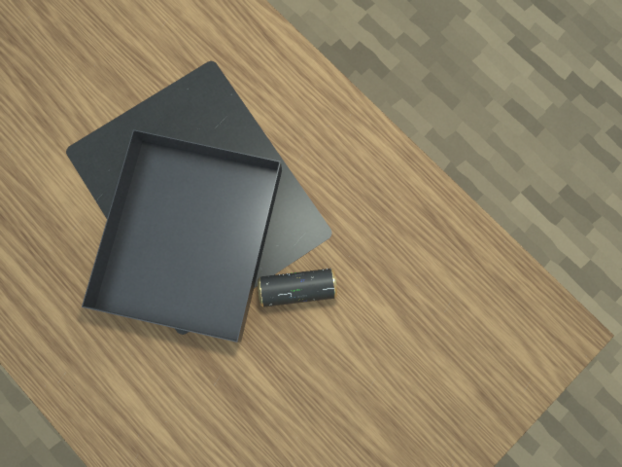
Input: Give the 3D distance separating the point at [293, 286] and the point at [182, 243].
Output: 8.8 inches
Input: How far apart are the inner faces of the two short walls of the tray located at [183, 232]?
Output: 12.5 inches
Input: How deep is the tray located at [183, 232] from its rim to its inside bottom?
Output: 2.2 inches
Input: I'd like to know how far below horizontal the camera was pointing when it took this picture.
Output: 80 degrees
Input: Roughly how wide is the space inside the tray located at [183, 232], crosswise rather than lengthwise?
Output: 10.5 inches
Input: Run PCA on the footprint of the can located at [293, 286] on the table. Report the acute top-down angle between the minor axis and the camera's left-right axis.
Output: 81 degrees
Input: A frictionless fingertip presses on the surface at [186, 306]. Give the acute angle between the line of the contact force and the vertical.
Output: 0 degrees
